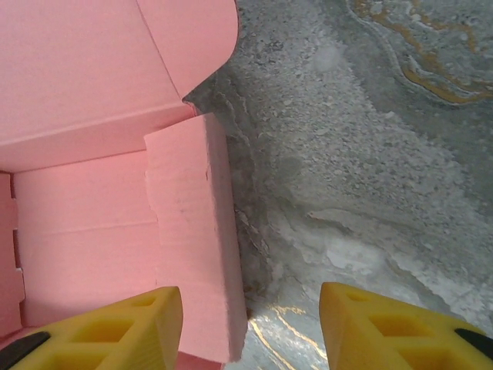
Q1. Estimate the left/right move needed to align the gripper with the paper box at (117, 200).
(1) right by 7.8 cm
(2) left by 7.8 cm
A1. (2)

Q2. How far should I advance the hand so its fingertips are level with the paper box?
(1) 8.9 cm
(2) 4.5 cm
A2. (1)

